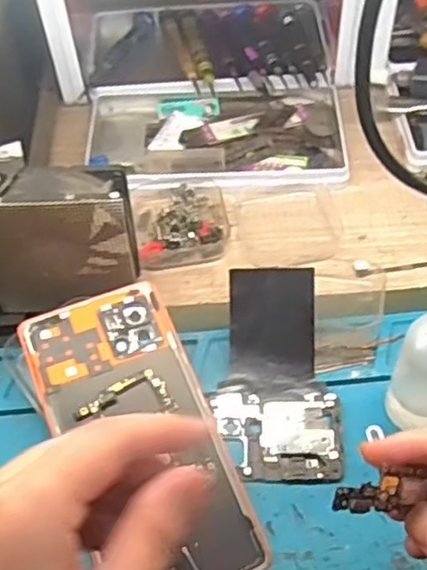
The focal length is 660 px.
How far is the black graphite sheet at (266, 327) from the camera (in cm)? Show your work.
Endpoints: (271, 268), (271, 386)
True size ≈ 6.2 cm
Apparent size = 386 - 268 = 118 px
Distance = focal length · true size / apparent size = 660 · 6.2 / 118 = 34.7 cm
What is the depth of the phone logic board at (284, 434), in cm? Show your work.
Endpoints: (218, 430), (341, 430)
True size ≈ 6.3 cm
Apparent size = 341 - 218 = 123 px
Distance = focal length · true size / apparent size = 660 · 6.3 / 123 = 33.8 cm
